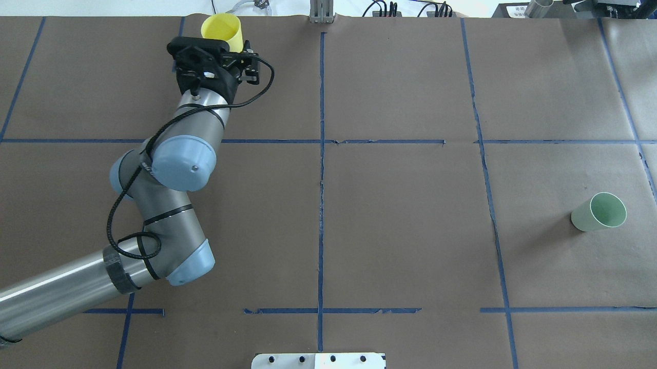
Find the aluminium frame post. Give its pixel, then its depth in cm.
(321, 11), 99.2 cm
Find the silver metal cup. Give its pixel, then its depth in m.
(535, 8), 1.073 m
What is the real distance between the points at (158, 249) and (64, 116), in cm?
62.9
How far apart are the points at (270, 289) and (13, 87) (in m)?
0.86
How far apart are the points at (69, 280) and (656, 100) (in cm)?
134.2
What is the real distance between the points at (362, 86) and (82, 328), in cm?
84.4
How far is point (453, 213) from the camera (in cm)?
83.2
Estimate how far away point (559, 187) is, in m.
0.86
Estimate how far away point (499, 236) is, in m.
0.82
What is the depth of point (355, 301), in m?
0.76
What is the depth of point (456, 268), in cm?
79.0
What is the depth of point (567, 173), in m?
0.87
